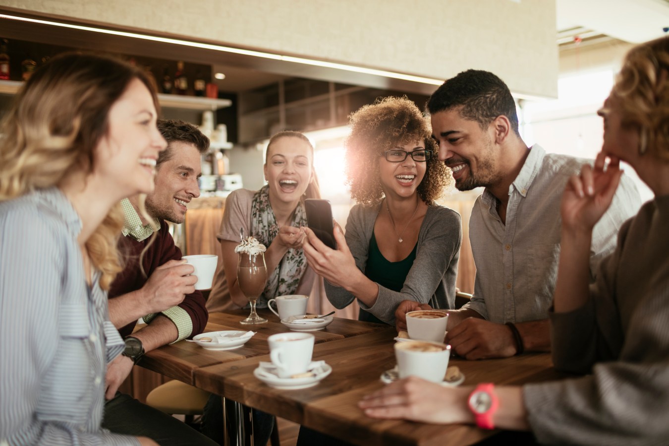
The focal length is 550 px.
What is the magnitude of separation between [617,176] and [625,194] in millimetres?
397

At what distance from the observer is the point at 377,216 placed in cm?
232

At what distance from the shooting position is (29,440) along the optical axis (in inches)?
36.0

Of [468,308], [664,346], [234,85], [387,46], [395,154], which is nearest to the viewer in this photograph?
[664,346]

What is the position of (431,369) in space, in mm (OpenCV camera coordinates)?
(180, 271, 1015)

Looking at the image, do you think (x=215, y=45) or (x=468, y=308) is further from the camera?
(x=215, y=45)

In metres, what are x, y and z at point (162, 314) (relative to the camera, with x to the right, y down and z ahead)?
(-0.52, 0.27, 1.64)

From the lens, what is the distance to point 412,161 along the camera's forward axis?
219cm

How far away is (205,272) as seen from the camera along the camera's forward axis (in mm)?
1632

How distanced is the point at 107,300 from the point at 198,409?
88 centimetres

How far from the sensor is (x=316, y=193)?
2.72 meters

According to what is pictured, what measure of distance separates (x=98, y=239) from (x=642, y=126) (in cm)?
111

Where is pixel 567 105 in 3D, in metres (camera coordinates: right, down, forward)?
(3.00, -1.51, 7.04)

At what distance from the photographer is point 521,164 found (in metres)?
1.79

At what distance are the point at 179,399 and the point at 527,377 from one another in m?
1.38

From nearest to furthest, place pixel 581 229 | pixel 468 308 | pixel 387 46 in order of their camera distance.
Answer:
pixel 581 229, pixel 468 308, pixel 387 46

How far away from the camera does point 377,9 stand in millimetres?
3041

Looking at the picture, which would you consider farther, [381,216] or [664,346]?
[381,216]

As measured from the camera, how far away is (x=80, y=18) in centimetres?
213

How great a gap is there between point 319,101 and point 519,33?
14.3ft

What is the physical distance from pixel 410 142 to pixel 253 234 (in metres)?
0.82

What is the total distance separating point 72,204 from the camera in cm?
106

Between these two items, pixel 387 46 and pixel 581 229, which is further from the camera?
pixel 387 46
